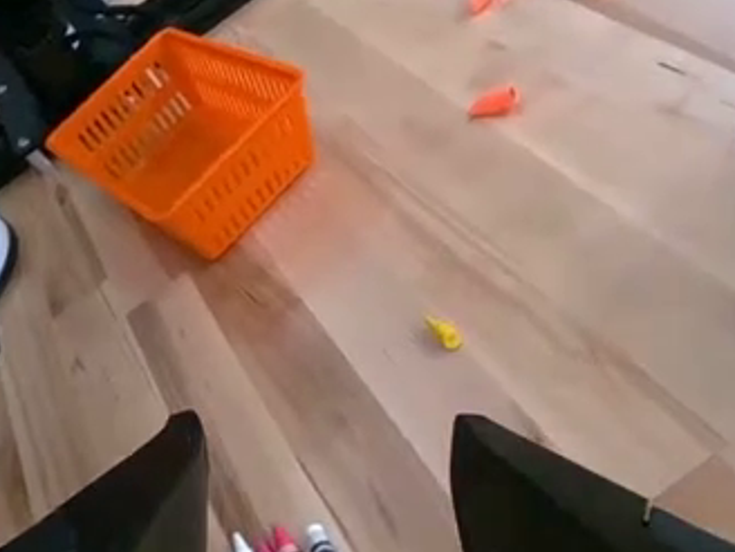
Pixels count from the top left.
**Question:** If you measured from the camera, would point (729, 452) or point (489, 176) be closer?
[a] point (729, 452)
[b] point (489, 176)
**Answer:** [a]

**Question:** What distance separates point (489, 176) from point (729, 452)?
[a] 0.171 m
[b] 0.353 m
**Answer:** [a]

**Question:** Distance of point (52, 485) from the lens?
[a] 0.583 m
[b] 0.350 m
**Answer:** [b]

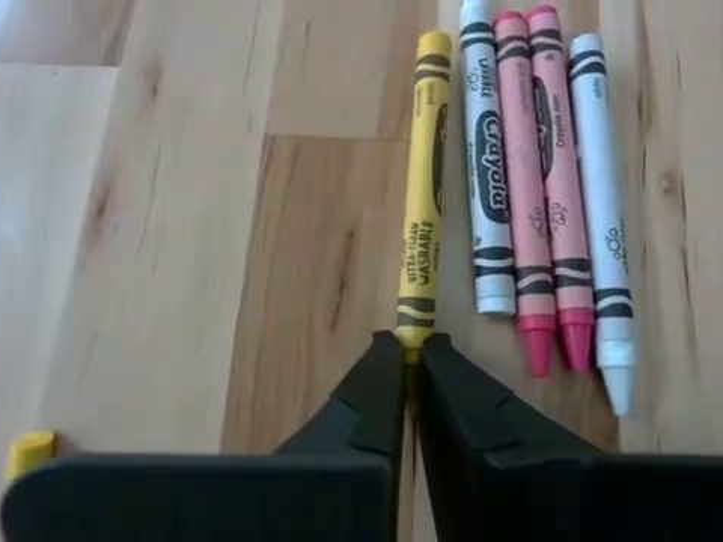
**Question:** If you measured from the camera, would point (485, 395) or point (660, 65) be closer?
[a] point (485, 395)
[b] point (660, 65)
**Answer:** [a]

**Question:** What distance separates point (485, 395) from point (240, 188)?
[a] 0.128 m
[b] 0.052 m
[c] 0.082 m
[d] 0.033 m
**Answer:** [c]

**Question:** Distance of point (210, 368) from the lens?
[a] 0.212 m
[b] 0.114 m
**Answer:** [b]

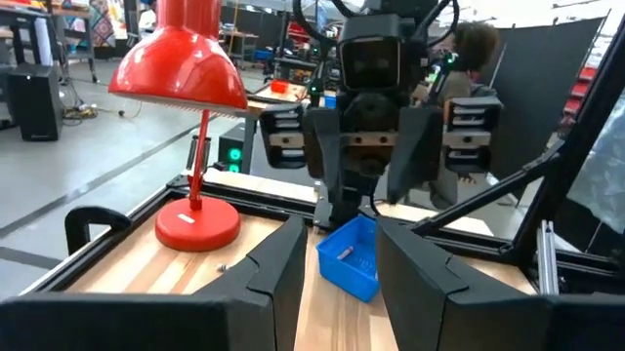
**Question:** If you measured from the camera, would point (550, 241) or point (210, 80) be closer?
[a] point (550, 241)
[b] point (210, 80)
**Answer:** [b]

**Question:** What distance separates point (187, 97) from point (210, 80) in meters?
**Answer:** 0.025 m.

**Question:** Distance of point (423, 146) from the lens?
[a] 0.217 m
[b] 2.036 m
[c] 0.457 m
[d] 0.965 m
**Answer:** [a]

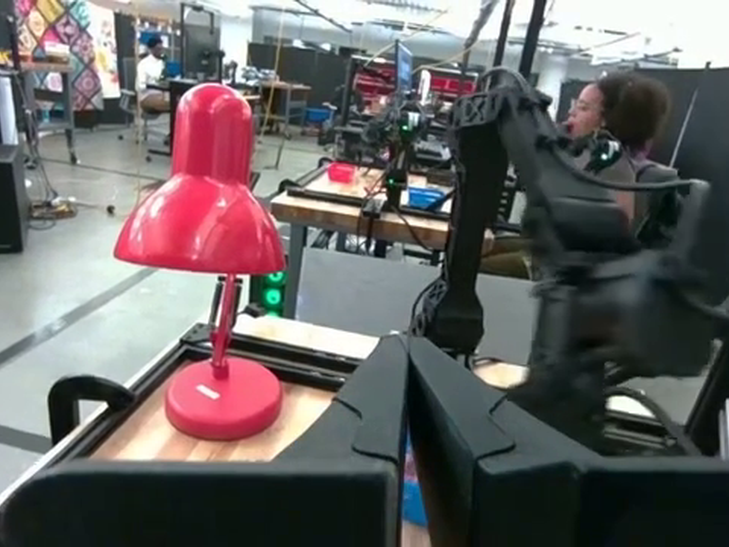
**Question:** If you measured from the camera, would point (629, 271) or point (699, 114) be closer?
[a] point (629, 271)
[b] point (699, 114)
**Answer:** [a]

**Question:** What distance separates point (105, 289) from point (568, 373)?
[a] 1.504 m
[b] 5.771 m
[c] 2.946 m
[d] 11.305 m
**Answer:** [c]

**Question:** Distance of point (190, 66) from the lens?
[a] 5.370 m
[b] 13.934 m
[c] 22.445 m
[d] 8.650 m
**Answer:** [a]

